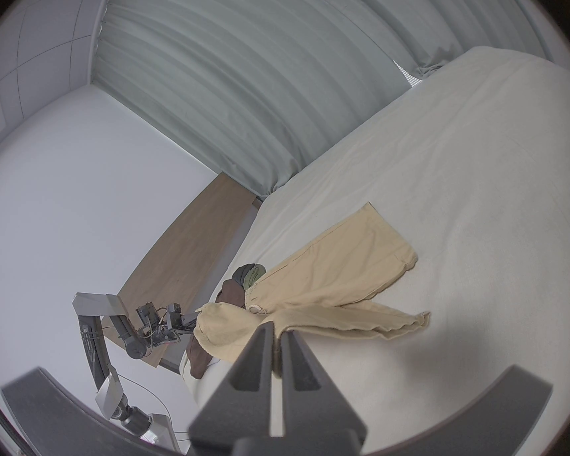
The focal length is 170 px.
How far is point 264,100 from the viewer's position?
0.986 m

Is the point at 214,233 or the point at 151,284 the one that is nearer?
the point at 151,284

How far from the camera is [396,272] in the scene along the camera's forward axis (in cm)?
24.1

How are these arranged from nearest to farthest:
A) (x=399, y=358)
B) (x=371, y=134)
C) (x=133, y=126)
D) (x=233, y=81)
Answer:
1. (x=399, y=358)
2. (x=371, y=134)
3. (x=233, y=81)
4. (x=133, y=126)

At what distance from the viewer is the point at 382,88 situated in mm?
763

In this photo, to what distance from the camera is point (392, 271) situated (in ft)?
0.805

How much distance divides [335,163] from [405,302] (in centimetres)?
76.2

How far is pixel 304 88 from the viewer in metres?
0.882

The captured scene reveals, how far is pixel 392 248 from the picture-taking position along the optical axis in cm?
26.4

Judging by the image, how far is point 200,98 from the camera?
1.024 metres

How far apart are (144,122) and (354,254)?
2011mm

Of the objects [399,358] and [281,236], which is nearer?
[399,358]

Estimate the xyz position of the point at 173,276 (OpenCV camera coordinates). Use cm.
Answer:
(-67.6, 29.5, 90.8)

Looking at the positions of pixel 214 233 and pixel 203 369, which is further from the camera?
pixel 214 233

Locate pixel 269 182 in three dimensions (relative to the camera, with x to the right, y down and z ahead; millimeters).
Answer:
(-132, -388, 1462)

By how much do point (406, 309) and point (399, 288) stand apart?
0.123 feet

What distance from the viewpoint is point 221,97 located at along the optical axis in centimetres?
100.9

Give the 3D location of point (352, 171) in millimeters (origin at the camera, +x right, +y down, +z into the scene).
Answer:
(258, -214, 627)

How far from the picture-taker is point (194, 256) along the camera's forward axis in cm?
104.0

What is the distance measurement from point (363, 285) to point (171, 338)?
0.508 metres

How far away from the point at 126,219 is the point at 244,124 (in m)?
1.068

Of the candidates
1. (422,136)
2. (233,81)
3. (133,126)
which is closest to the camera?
(422,136)

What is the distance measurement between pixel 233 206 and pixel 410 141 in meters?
1.259
